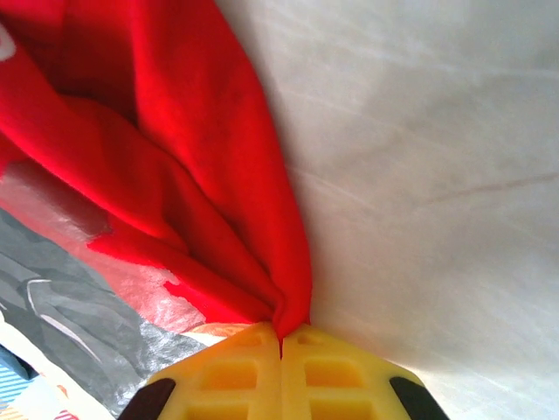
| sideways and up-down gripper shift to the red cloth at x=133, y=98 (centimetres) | left 2.9, up 6.3 |
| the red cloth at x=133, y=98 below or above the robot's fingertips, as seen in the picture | above |
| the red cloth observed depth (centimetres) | 6.7 |
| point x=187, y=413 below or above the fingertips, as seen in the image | below |
